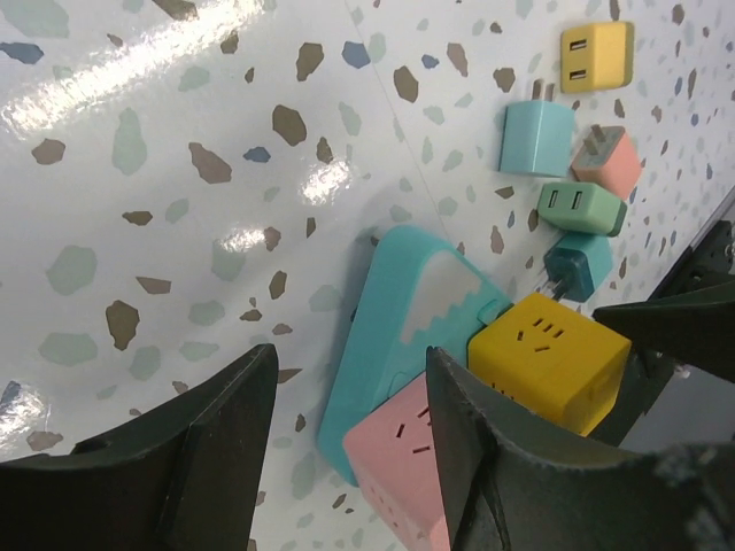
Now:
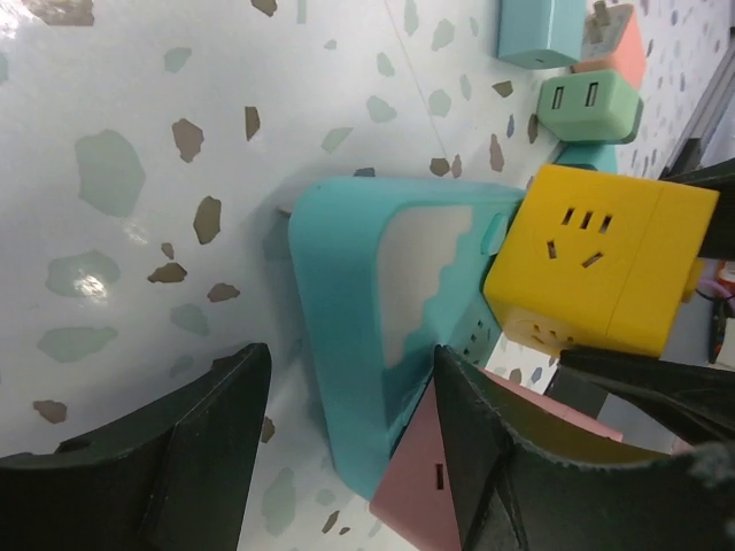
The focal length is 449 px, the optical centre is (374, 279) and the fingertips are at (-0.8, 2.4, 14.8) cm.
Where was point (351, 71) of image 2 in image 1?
[379, 192]
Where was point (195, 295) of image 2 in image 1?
[265, 329]
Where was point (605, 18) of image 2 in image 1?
[601, 136]
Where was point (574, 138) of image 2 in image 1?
[571, 228]
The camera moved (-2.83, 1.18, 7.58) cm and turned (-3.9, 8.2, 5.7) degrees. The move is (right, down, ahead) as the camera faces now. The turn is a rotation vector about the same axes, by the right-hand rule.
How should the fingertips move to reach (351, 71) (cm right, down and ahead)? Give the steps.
Match in image 1: (379, 192)
Lens distortion: small
With the camera's turn undone = (379, 192) rotated by (3.9, -8.2, -5.7) degrees = (304, 162)
Parallax in y = 162 − 71 = 91 px
Pixels from centre = 162 − 279 = -117 px
Depth = (focal length × move down − pixels from centre × move ahead) / parallax = (449 × 1.18 − (-117) × 7.58) / 91 = (529.82 − (-886.86)) / 91 = 1416.68 / 91 = 15.6 cm
Right of the camera = (x − centre x) × depth / focal length = (351 − 374) × 15.6 / 449 = -0.8 cm
Down from the camera = (y − centre y) × depth / focal length = (71 − 279) × 15.6 / 449 = -7.2 cm
From the fingertips = (right, down, depth) − fingertips = (-0.8, -7.2, 15.6) − (-0.8, 2.4, 14.8) = (0.0, -9.6, 0.8) cm
Would closing now pinch that exact spot? no
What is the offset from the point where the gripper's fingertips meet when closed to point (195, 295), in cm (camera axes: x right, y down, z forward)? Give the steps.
Match in image 1: (265, 329)
Lens distortion: small
With the camera's turn undone = (265, 329) rotated by (3.9, -8.2, -5.7) degrees = (199, 314)
Parallax in y = 314 − 295 = 19 px
Pixels from centre = 314 − 279 = 35 px
Depth = (focal length × move down − pixels from centre × move ahead) / parallax = (449 × 1.18 − 35 × 7.58) / 19 = (529.82 − 265.3) / 19 = 264.52 / 19 = 13.9 cm
Right of the camera = (x − centre x) × depth / focal length = (195 − 374) × 13.9 / 449 = -5.5 cm
Down from the camera = (y − centre y) × depth / focal length = (295 − 279) × 13.9 / 449 = 0.5 cm
From the fingertips = (right, down, depth) − fingertips = (-5.5, 0.5, 13.9) − (-0.8, 2.4, 14.8) = (-4.7, -1.9, -0.9) cm
Would closing now pinch that exact spot? no
